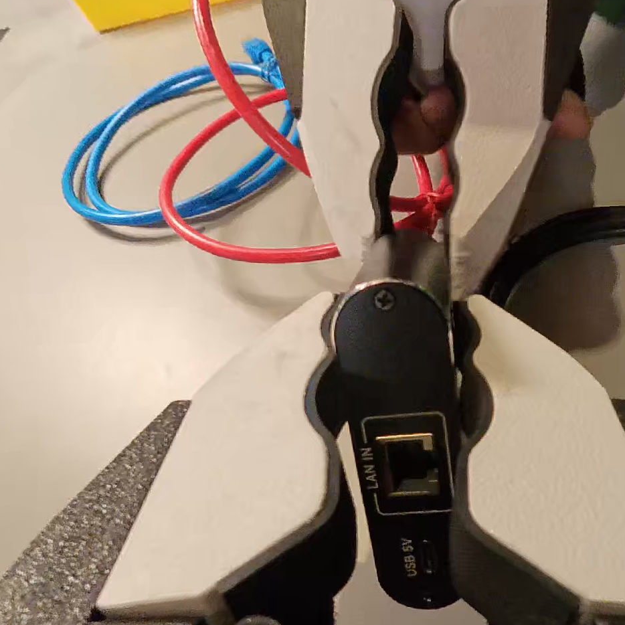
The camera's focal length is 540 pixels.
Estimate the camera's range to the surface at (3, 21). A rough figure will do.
approx. 59 centimeters
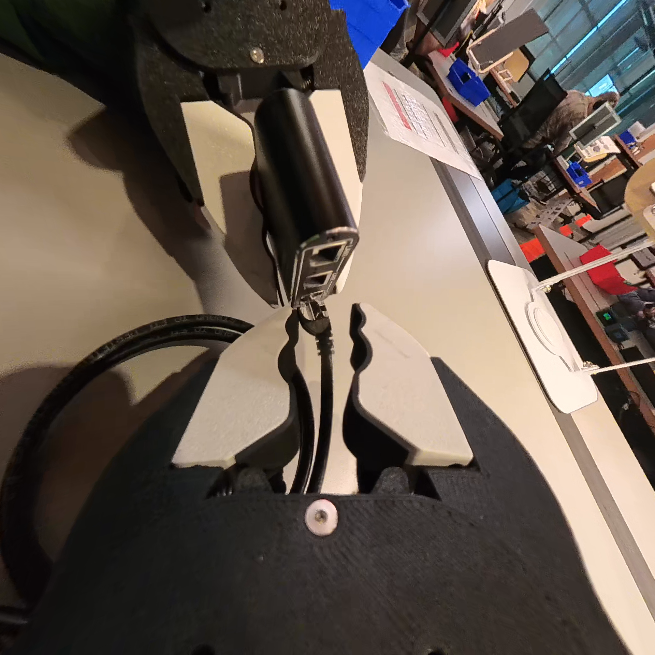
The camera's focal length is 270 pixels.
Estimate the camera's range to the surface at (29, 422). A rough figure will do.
approx. 10 centimeters
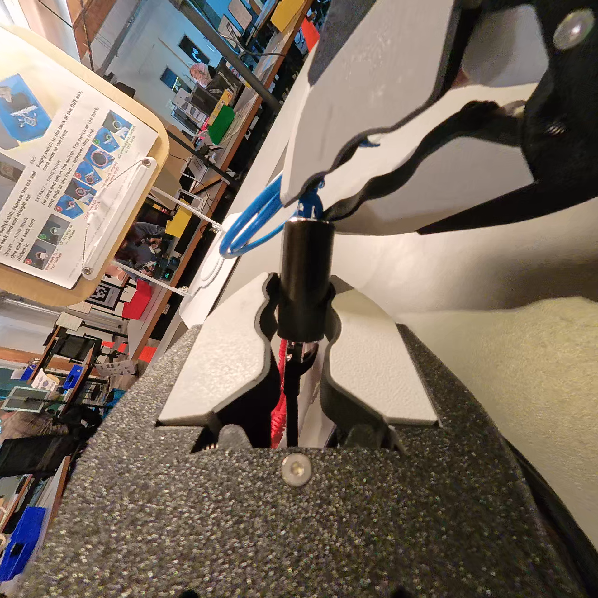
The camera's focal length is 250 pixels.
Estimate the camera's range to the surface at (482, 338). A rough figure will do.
approx. 12 centimeters
